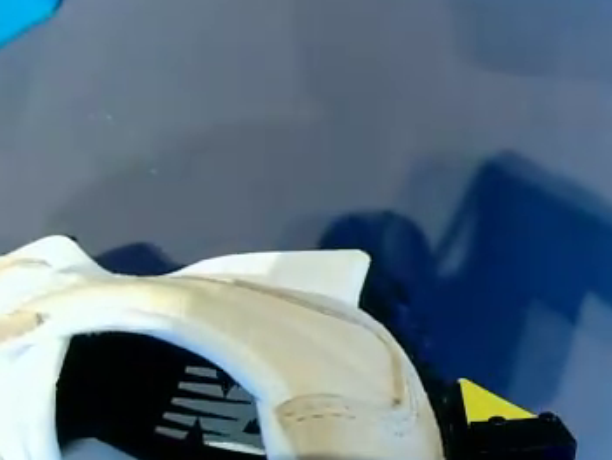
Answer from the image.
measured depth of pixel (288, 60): 24.7 cm.
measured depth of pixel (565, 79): 22.9 cm.
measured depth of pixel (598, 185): 22.0 cm.
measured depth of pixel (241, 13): 25.4 cm.
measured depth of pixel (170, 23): 25.9 cm.
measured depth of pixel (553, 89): 22.9 cm.
